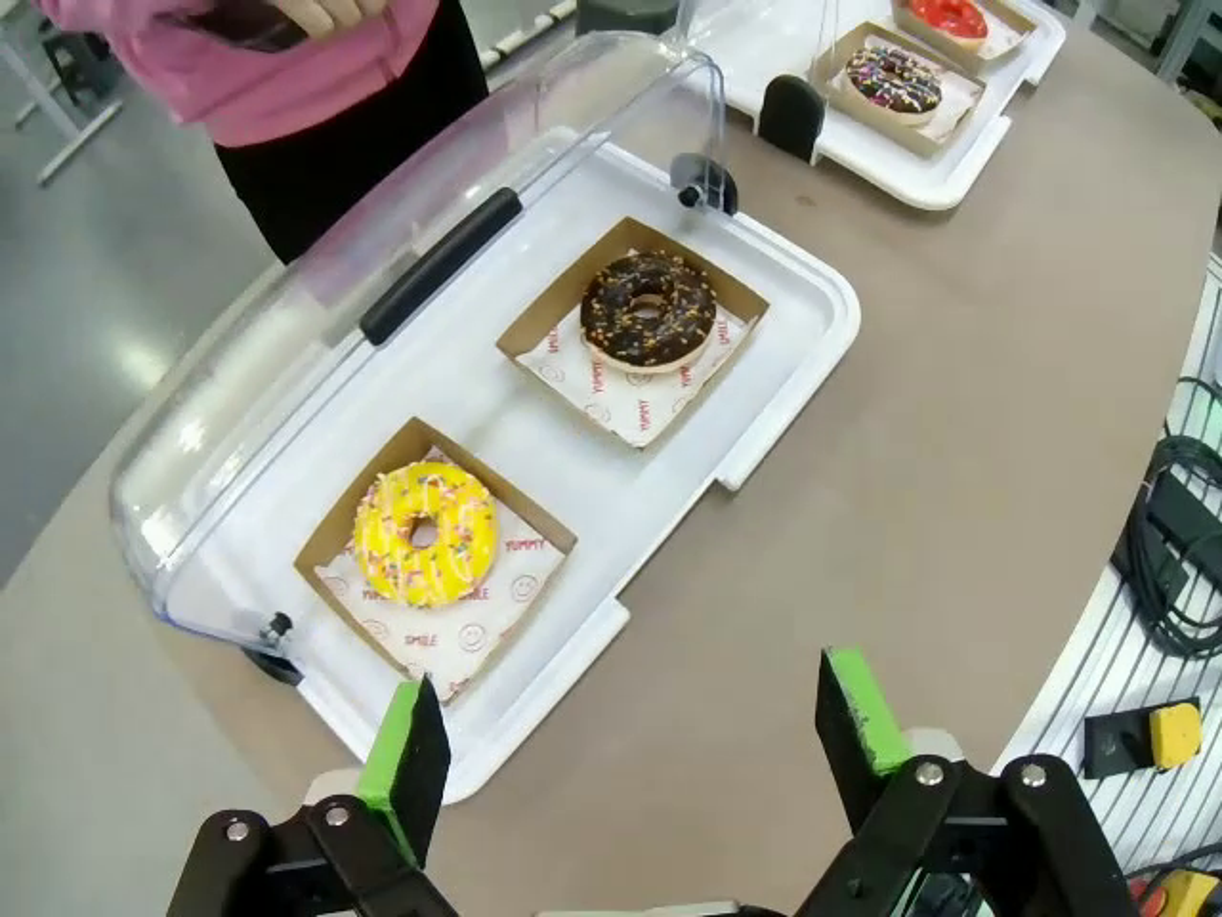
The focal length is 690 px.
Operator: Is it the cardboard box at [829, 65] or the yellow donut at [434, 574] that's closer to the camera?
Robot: yellow donut
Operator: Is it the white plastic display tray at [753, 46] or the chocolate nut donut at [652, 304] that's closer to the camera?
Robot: chocolate nut donut
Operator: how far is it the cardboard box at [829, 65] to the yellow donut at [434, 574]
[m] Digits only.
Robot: 0.552
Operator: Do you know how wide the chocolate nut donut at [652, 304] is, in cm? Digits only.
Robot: 9.1
